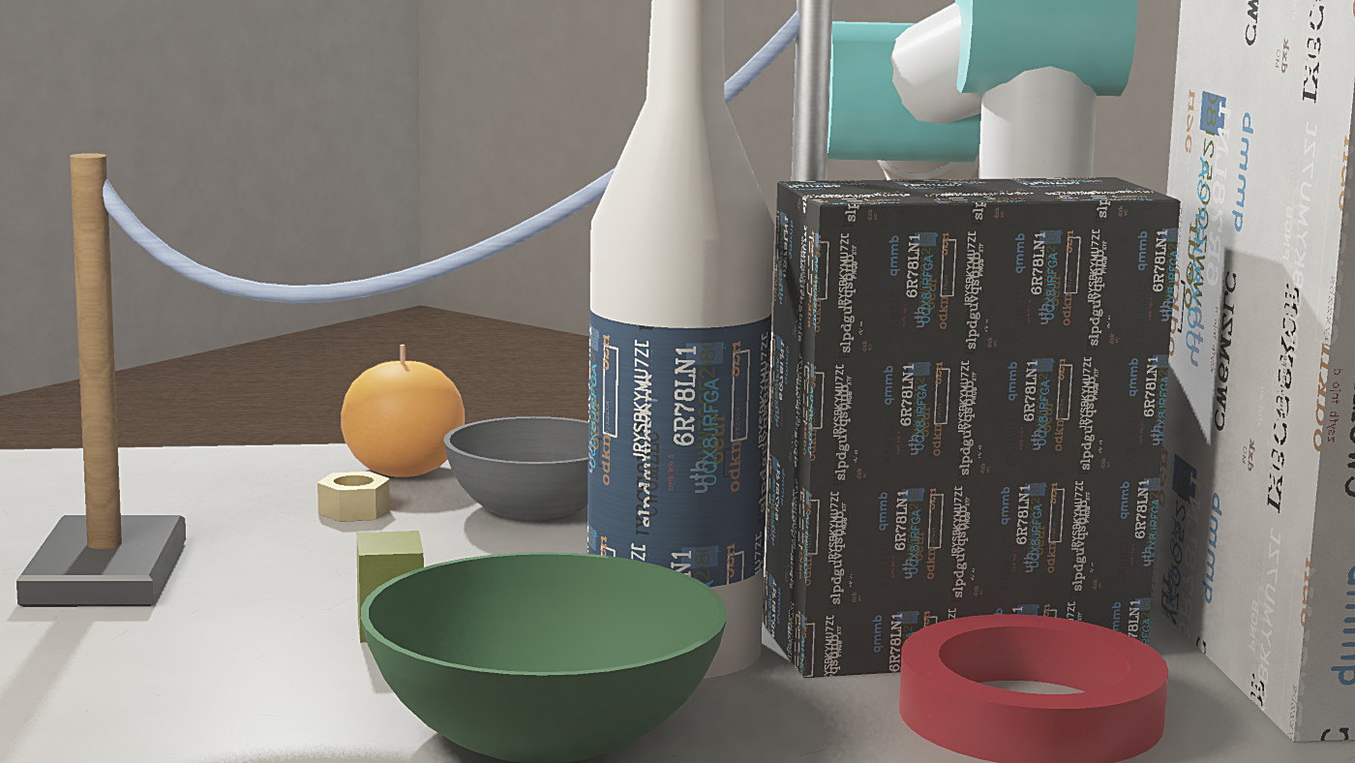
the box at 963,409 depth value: 905 millimeters.
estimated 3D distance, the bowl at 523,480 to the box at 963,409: 275 millimeters.
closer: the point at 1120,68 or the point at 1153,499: The point at 1153,499.
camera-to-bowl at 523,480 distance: 1094 millimeters.
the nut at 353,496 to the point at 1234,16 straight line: 493 millimeters.
